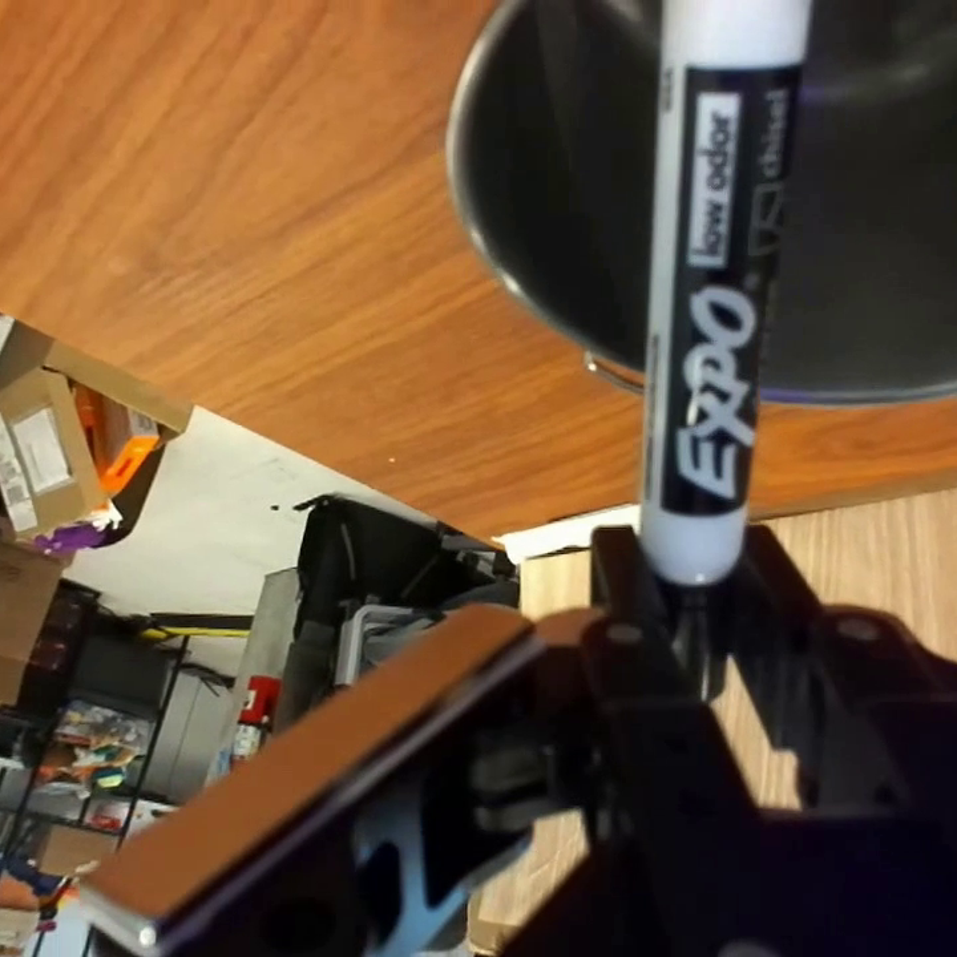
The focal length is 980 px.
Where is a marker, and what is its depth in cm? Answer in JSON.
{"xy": [730, 37], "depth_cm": 11.1}
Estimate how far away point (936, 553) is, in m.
0.309
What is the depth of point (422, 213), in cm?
23.8
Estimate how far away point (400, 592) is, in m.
2.261
